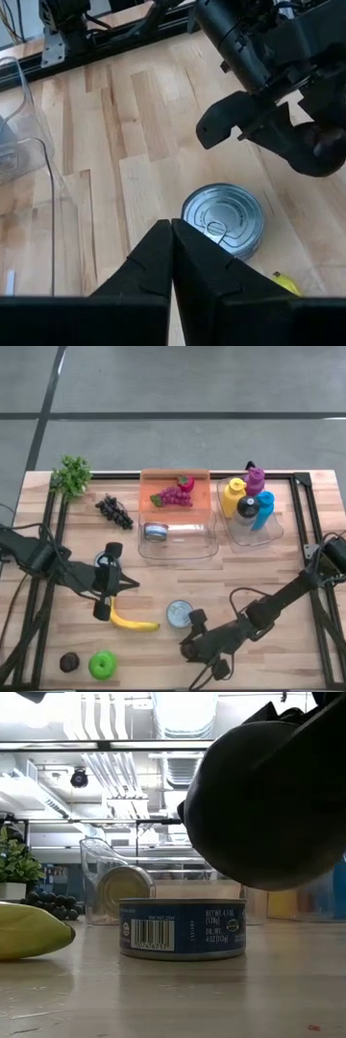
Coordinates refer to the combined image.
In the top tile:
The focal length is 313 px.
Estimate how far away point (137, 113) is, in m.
0.499
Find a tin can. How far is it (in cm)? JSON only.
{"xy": [222, 219], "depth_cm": 32.4}
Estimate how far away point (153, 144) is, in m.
0.450
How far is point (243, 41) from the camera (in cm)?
28.7
